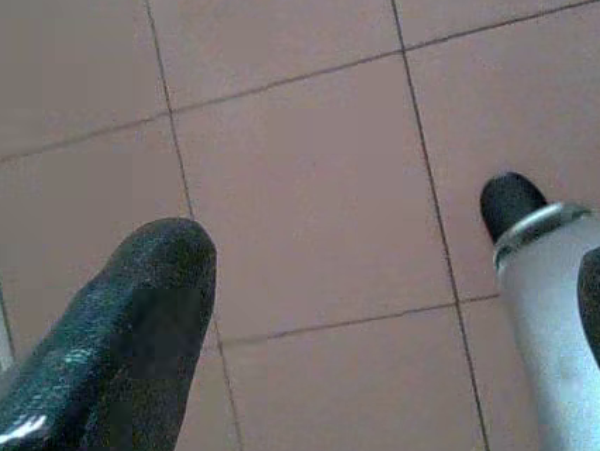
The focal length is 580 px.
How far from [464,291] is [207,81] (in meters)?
0.391

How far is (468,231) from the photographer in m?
0.625

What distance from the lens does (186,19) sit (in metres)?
0.705

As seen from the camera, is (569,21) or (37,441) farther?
(569,21)

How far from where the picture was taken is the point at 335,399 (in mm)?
680

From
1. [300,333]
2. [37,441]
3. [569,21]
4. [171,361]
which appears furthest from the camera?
[300,333]

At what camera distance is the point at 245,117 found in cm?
69.0

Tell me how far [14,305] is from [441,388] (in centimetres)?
56.5

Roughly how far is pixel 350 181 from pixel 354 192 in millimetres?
14

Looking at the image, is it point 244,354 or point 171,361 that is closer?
point 171,361

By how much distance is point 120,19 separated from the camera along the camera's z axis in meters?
0.730

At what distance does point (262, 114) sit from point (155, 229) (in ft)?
1.984

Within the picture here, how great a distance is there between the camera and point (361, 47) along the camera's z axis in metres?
0.645

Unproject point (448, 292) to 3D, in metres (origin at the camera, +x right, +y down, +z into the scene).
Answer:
(0.169, 0.076, 0.635)

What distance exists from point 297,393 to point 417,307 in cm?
18.0

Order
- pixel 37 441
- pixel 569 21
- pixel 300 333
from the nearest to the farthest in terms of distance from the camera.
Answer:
pixel 37 441
pixel 569 21
pixel 300 333

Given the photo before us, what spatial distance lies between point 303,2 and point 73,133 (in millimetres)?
335

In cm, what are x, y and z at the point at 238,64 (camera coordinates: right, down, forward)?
(-7.1, -19.1, 69.0)

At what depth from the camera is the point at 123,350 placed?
6.7 cm

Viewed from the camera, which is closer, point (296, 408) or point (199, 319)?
point (199, 319)

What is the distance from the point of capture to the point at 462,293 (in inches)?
24.81

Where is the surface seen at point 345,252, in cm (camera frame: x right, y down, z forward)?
(5.5, 3.2, 66.7)

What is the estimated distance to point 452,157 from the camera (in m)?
0.625
